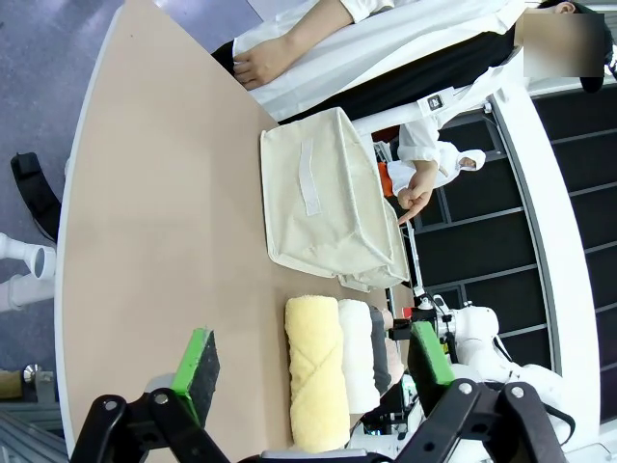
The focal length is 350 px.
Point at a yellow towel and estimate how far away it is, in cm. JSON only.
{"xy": [313, 406], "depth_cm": 42.3}
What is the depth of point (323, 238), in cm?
47.7
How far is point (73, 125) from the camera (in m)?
1.07
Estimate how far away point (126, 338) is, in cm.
23.9
